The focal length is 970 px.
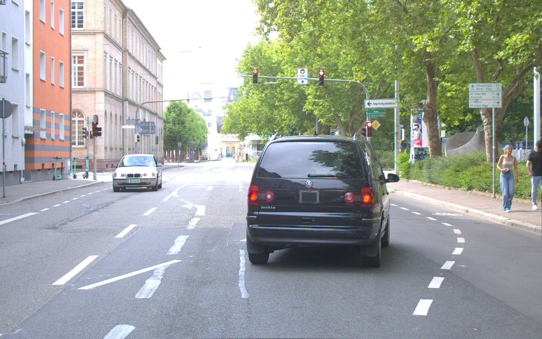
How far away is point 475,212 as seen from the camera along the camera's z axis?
83.8 feet

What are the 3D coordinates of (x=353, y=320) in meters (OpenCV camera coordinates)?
(0.77, 1.41, 8.84)

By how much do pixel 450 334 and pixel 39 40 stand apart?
37.8 metres

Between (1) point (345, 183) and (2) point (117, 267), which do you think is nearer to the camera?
(1) point (345, 183)

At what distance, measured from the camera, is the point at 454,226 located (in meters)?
20.1

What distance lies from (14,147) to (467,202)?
19.0 metres

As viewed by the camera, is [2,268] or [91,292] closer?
[91,292]

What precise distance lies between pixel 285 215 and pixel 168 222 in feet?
27.8

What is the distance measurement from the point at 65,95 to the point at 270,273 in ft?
127

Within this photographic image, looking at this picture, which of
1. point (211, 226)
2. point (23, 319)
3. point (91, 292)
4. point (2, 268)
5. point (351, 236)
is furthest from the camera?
point (211, 226)

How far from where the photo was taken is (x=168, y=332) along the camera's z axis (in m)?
8.23

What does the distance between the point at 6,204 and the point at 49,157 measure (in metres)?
17.0

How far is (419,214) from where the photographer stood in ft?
78.9

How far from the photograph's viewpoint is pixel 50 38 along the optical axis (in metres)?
45.7

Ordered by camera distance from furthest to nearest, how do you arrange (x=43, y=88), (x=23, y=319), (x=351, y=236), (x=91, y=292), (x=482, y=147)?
(x=43, y=88) → (x=482, y=147) → (x=351, y=236) → (x=91, y=292) → (x=23, y=319)

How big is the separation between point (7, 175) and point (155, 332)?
103 feet

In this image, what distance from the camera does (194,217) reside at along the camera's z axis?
2191 centimetres

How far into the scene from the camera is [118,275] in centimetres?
1196

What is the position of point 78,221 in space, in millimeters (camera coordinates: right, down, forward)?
(-4229, 1220, 21477)

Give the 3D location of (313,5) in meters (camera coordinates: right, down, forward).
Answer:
(1.77, -6.34, 38.45)

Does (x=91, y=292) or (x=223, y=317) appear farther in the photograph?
(x=91, y=292)

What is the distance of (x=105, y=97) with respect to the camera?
231 feet

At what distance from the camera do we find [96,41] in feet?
230
